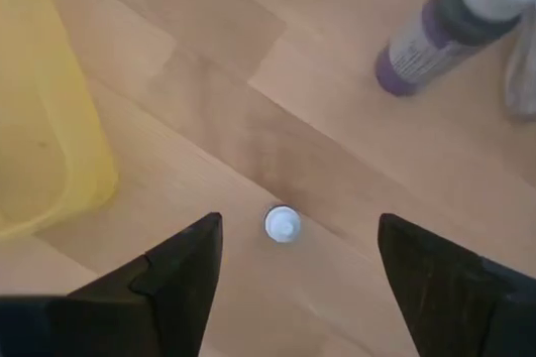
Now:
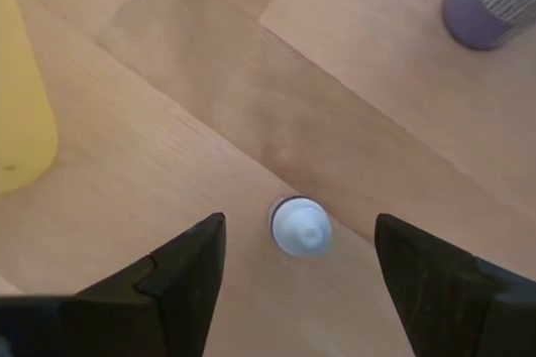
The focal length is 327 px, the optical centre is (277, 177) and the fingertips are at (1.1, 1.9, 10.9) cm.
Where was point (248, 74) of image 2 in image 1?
[243, 120]
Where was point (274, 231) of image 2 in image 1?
[267, 228]
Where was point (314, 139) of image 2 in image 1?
[290, 163]
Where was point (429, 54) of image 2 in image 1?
[366, 100]
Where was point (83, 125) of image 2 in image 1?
[134, 163]
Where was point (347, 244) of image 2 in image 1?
[319, 235]
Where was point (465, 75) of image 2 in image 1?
[394, 113]
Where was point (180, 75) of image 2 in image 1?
[197, 124]
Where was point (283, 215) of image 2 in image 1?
[271, 217]
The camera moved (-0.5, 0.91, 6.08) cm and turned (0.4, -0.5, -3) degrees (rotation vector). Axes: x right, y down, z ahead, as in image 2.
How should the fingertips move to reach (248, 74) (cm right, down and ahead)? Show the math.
Same point in image 1: (243, 120)
Lens distortion: small
With the camera's turn undone = (243, 120) rotated by (-0.4, 0.5, 3) degrees = (249, 121)
Shift in y = 121 - 74 = 47 px
Pixels from centre = 121 - 177 = -56 px
Depth = (focal length * move down - pixels from centre * move ahead) / shift = (327 * 0.91 - (-56) * 6.08) / 47 = (297.57 - (-340.48)) / 47 = 638.05 / 47 = 13.6 cm
Right of the camera = (x - centre x) * depth / focal length = (248 - 277) * 13.6 / 327 = -1.2 cm
Down from the camera = (y - centre y) * depth / focal length = (74 - 177) * 13.6 / 327 = -4.3 cm
Offset = (right, down, depth) - fingertips = (-1.2, -4.3, 13.6) - (1.1, 1.9, 10.9) = (-2.3, -6.2, 2.7) cm
Between the fingers? no
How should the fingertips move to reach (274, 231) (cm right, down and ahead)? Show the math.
Same point in image 1: (267, 228)
Lens distortion: small
With the camera's turn undone = (267, 228) rotated by (-0.4, 0.5, 3) degrees = (267, 230)
Shift in x = 267 - 274 = -7 px, too small to triangulate
Estimated depth ~ 11.9 cm
Right of the camera = (x - centre x) * depth / focal length = (274 - 277) * 11.9 / 327 = -0.1 cm
Down from the camera = (y - centre y) * depth / focal length = (231 - 177) * 11.9 / 327 = 2.0 cm
Offset = (right, down, depth) - fingertips = (-0.1, 2.0, 11.9) - (1.1, 1.9, 10.9) = (-1.2, 0.1, 1.0) cm
Between the fingers? maybe
